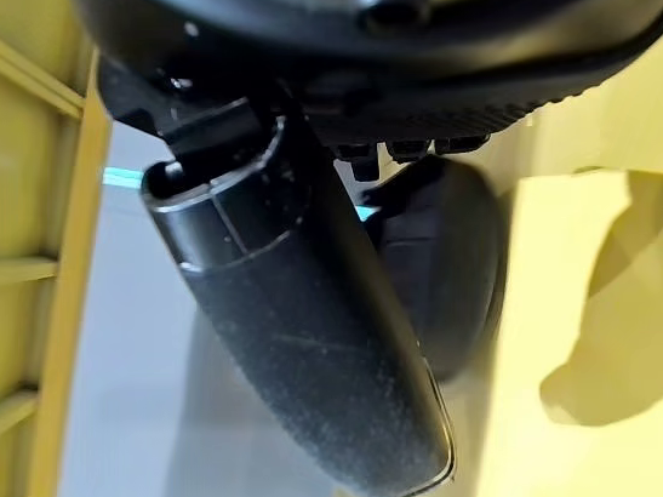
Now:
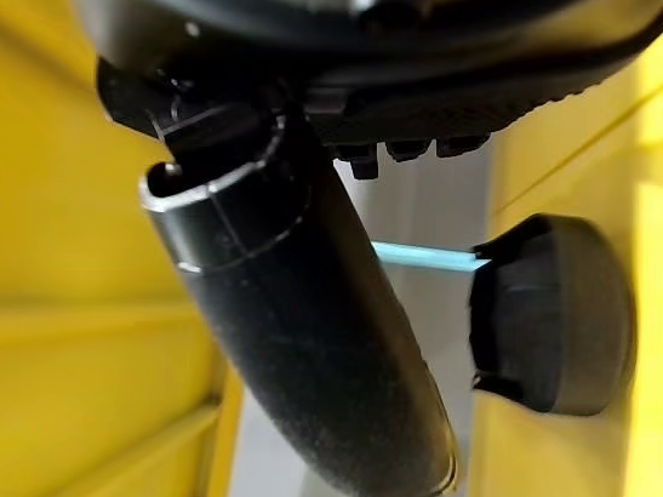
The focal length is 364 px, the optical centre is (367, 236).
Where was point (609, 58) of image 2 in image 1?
on the gripper
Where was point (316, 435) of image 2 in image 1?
on the gripper
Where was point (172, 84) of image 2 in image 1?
on the gripper
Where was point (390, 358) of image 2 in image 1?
on the gripper
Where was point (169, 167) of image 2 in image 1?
on the gripper
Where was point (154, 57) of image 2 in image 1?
on the gripper
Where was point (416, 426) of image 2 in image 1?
on the gripper
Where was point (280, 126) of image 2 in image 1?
on the gripper
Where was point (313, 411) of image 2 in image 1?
on the gripper
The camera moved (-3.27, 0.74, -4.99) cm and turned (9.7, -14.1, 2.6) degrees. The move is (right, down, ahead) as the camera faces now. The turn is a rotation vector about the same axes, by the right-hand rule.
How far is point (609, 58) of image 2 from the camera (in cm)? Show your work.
Match in image 1: it moves with the camera, so can't triangulate
Estimated depth ≈ 5.5 cm
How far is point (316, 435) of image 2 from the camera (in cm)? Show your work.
Match in image 1: it moves with the camera, so can't triangulate
Estimated depth ≈ 6.8 cm
